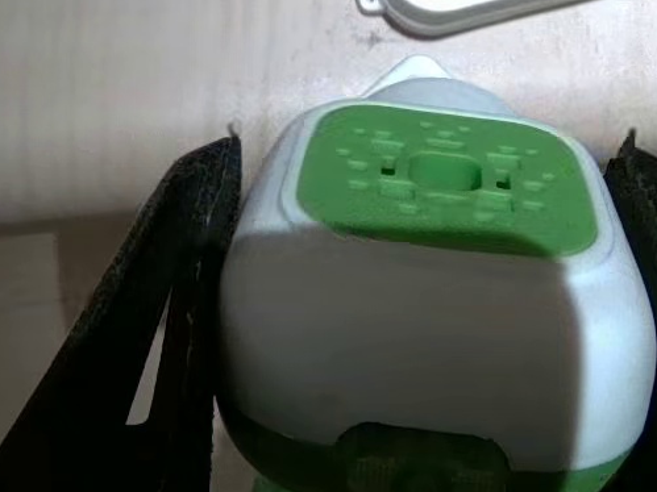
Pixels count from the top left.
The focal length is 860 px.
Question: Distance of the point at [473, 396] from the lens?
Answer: 8 centimetres

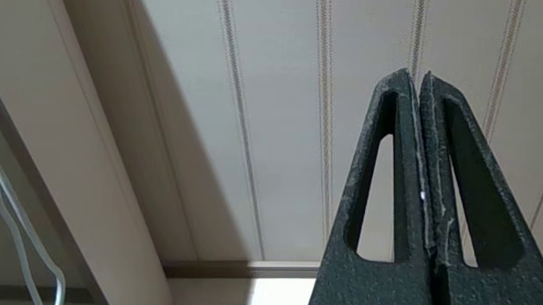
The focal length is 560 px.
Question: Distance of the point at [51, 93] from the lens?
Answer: 67 centimetres

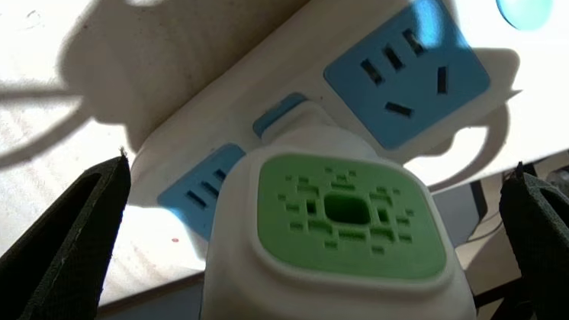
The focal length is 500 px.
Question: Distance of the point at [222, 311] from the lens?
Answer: 8 centimetres

